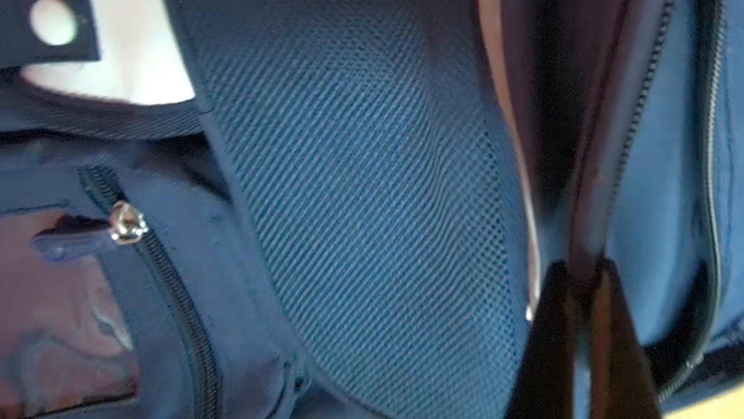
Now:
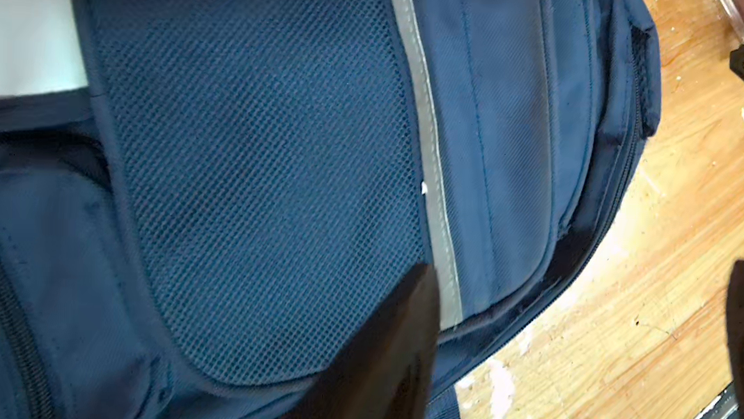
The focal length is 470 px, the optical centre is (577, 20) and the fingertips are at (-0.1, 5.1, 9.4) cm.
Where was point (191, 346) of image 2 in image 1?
[316, 352]
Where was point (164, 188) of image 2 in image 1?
[278, 211]
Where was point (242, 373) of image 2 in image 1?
[359, 392]
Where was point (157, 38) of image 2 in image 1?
[251, 53]
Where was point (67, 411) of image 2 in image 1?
[225, 377]
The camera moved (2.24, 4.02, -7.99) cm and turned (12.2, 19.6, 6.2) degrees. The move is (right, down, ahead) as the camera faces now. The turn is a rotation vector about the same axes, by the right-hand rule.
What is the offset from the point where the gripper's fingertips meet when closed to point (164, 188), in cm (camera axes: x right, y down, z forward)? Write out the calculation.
Match in image 1: (278, 211)
Lens distortion: small
Without the rotation = (278, 211) rotated by (-12.2, -19.6, -6.2) degrees = (-70, 520)
Disparity in y = 520 - 188 = 332 px
Pixels from centre = 520 - 20 = 500 px
Depth = (focal length × move down - pixels from centre × move ahead) / disparity = (470 × 4.02 - 500 × (-7.99)) / 332 = (1889.4 - (-3995)) / 332 = 5884.4 / 332 = 17.7 cm
Right of the camera ≈ -15.6 cm
Down from the camera ≈ 5.9 cm
From the fingertips = (right, down, depth) - fingertips = (-15.6, 5.9, 17.7) - (-0.1, 5.1, 9.4) = (-15.5, 0.8, 8.3) cm
Between the fingers? no
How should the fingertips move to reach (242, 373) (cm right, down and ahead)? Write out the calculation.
Match in image 1: (359, 392)
Lens distortion: small
Without the rotation = (359, 392) rotated by (-12.2, -19.6, -6.2) degrees = (82, 809)
Disparity in y = 809 - 373 = 436 px
Pixels from centre = 809 - 20 = 789 px
Depth = (focal length × move down - pixels from centre × move ahead) / disparity = (470 × 4.02 - 789 × (-7.99)) / 436 = (1889.4 - (-6304.11)) / 436 = 8193.51 / 436 = 18.8 cm
Right of the camera ≈ -13.5 cm
Down from the camera ≈ 13.3 cm
From the fingertips = (right, down, depth) - fingertips = (-13.5, 13.3, 18.8) - (-0.1, 5.1, 9.4) = (-13.4, 8.2, 9.4) cm
Between the fingers? no
